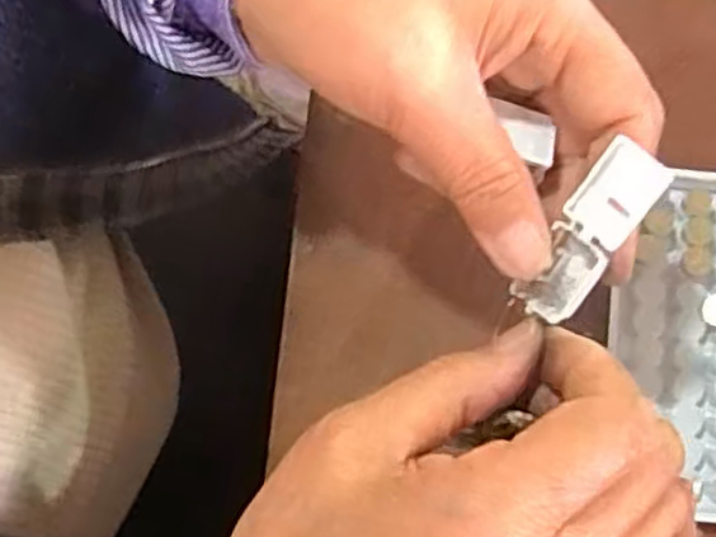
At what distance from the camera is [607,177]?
23.4 centimetres

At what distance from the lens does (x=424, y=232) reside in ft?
1.043

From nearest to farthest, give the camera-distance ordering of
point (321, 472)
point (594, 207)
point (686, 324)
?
point (321, 472)
point (594, 207)
point (686, 324)

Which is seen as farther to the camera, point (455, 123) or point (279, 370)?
point (279, 370)

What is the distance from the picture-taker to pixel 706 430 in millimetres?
304

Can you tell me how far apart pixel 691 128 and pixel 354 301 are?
5.89 inches

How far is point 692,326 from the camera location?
0.309 metres

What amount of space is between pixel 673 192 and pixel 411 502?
0.187m

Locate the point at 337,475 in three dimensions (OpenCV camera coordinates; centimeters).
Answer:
(-0.5, 5.2, 21.1)

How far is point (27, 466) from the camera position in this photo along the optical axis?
333mm

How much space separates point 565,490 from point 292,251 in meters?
0.159

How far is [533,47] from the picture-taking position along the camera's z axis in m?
0.227

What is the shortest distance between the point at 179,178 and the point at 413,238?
4.95 inches

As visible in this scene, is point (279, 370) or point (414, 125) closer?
point (414, 125)

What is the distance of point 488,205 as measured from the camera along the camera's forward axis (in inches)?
9.28

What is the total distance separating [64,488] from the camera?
350mm

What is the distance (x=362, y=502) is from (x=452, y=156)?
0.312 feet

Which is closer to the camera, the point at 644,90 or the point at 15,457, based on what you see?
the point at 644,90

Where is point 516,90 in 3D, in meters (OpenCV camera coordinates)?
(0.047, -0.053, 0.248)

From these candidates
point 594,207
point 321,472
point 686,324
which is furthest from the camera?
point 686,324

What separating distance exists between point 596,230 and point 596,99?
0.037 metres

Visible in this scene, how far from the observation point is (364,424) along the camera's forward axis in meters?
0.221

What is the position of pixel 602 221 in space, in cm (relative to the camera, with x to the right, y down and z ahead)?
(7.0, -1.3, 23.6)
